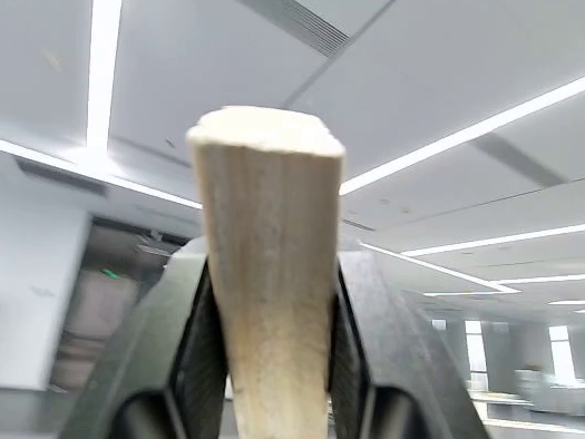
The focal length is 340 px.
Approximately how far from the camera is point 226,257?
0.062 m

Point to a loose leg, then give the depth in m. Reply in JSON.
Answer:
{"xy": [269, 206], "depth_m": 0.059}

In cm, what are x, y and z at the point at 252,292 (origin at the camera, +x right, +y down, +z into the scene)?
(-0.8, 1.4, 6.5)

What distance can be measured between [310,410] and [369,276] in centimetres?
3.8

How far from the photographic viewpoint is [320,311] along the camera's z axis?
0.067m

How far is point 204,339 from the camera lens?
0.063 m

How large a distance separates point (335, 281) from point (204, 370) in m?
0.030

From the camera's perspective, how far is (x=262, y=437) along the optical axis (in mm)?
84

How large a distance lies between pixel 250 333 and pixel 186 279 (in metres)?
0.017

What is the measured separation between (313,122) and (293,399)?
0.207 ft

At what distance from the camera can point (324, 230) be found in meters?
0.061

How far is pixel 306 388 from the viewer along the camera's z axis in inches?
2.97

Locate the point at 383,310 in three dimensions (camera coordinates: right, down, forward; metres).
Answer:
(0.017, 0.017, 0.061)

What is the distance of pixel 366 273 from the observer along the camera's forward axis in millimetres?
68

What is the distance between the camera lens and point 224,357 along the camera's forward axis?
7.5 cm
